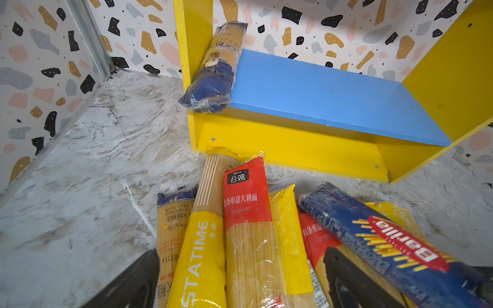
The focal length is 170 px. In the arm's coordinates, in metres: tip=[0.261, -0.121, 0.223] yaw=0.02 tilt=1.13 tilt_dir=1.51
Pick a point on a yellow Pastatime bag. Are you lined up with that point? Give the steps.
Yellow Pastatime bag: pixel (199, 281)
Going straight down, the gripper lands at: (219, 287)
Error right in the image ≈ -0.026 m
Error up in the image ≈ 0.006 m
Image right, in the arm's axes = (cos(yaw), sin(yaw)) = (cos(0.02), sin(0.02)) = (1.000, 0.020)
Image up, in the arm's axes = (-sin(yaw), cos(yaw)) = (-0.020, 1.000)
Move = error right × image right + error up × image up = -0.026 × (1.000, 0.020) + 0.006 × (-0.020, 1.000) = (-0.026, 0.005) m
New position = tip + move = (0.261, -0.121) + (-0.026, 0.005) = (0.235, -0.116) m
Length of the move = √((-0.026)² + 0.005²) = 0.026 m
Lined up (within 0.02 m)? 0.026 ≥ 0.02, so no
